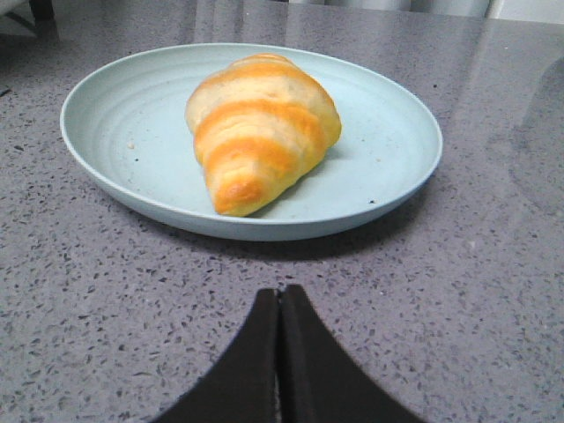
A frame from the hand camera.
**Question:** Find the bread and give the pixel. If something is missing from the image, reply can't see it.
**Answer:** (x=262, y=128)

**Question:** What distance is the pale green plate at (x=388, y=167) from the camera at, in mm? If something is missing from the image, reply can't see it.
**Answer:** ~247 millimetres.

